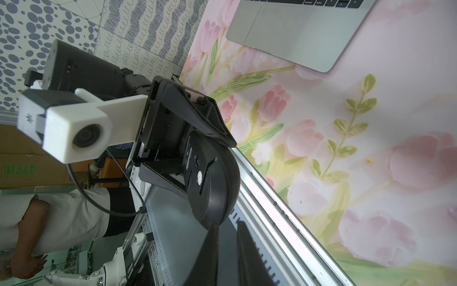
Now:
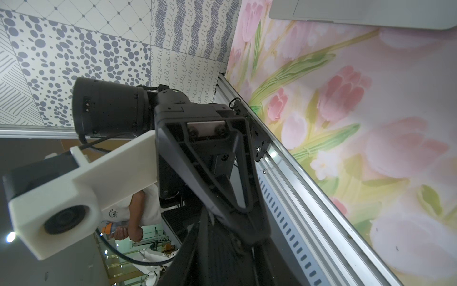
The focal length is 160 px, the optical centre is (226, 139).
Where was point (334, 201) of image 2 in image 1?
[266, 179]
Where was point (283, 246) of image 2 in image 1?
[227, 226]
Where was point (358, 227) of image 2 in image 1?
[280, 194]
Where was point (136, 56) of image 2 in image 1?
[76, 33]
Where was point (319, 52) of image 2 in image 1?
[261, 72]
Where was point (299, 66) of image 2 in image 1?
[246, 80]
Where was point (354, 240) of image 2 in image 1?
[278, 205]
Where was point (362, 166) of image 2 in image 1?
[284, 152]
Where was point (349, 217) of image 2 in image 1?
[275, 188]
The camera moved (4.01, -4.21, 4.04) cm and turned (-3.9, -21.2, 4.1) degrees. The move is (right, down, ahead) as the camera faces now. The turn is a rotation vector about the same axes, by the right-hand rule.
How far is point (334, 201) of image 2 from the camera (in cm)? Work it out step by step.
In image 1: (266, 179)
Lens distortion: small
With the camera's turn undone = (266, 179) rotated by (3.9, 21.2, -4.1) degrees = (341, 168)
Shift in y = 168 - 201 = -33 px
Pixels from centre = 168 - 139 = 29 px
Depth = (focal length · move down - pixels from centre · move ahead) / shift = (160 · (-4.21) - 29 · 4.04) / (-33) = (-673.6 - 117.16) / (-33) = -790.76 / (-33) = 24.0 cm
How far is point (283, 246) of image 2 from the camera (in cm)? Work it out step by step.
In image 1: (227, 226)
Lens distortion: small, but non-square pixels can throw off triangulation
Estimated depth ≈ 32.7 cm
